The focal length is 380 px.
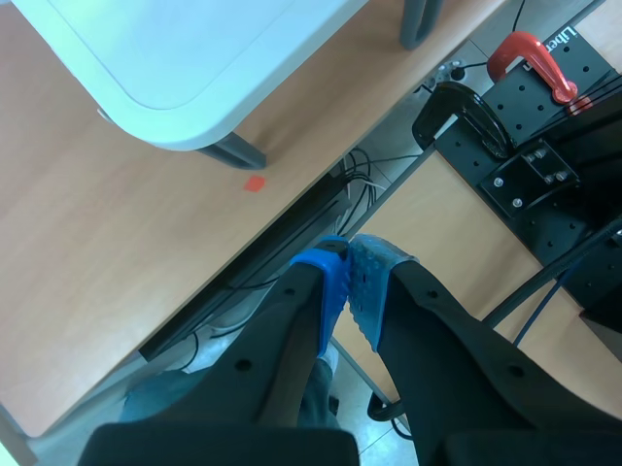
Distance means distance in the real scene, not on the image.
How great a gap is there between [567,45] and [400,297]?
462 millimetres

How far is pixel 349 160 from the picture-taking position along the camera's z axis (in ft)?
3.497

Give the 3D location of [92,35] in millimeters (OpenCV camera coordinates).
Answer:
(-150, -139, 255)

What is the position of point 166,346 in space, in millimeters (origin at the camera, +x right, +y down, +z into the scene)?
(-275, 196, 707)

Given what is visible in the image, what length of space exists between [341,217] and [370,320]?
94.2 cm

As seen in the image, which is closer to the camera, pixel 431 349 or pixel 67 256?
pixel 431 349

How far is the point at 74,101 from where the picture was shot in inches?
20.13

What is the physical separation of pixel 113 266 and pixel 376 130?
77.5 cm

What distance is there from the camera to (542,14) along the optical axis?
1.110m

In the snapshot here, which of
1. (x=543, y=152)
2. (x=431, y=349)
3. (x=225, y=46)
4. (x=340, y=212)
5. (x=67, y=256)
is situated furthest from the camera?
(x=340, y=212)

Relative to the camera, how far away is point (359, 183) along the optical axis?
104.5cm

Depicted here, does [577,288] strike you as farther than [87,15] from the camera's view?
Yes

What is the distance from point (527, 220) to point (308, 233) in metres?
0.455

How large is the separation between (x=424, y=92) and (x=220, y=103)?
0.912 metres

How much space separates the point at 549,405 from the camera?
0.060 meters

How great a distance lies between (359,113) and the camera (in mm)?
461

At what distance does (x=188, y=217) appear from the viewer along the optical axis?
0.494m

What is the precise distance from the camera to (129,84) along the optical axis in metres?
0.253

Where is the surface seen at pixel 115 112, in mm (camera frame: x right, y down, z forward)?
(-134, -87, 255)

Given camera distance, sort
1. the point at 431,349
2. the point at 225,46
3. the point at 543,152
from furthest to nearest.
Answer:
the point at 543,152, the point at 225,46, the point at 431,349

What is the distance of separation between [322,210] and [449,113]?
0.958ft

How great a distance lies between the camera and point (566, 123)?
1.081ft

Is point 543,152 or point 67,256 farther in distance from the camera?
point 67,256
